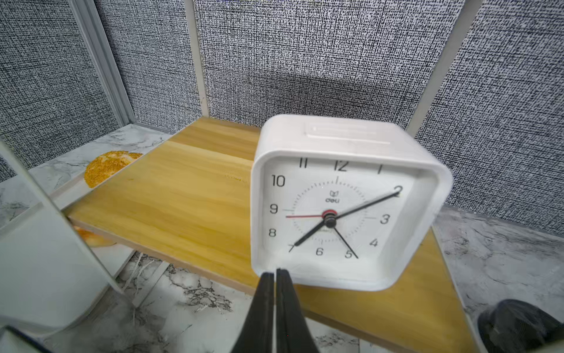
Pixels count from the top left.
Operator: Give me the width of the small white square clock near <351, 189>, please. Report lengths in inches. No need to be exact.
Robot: 3
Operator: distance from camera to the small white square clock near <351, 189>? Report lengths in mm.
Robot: 97
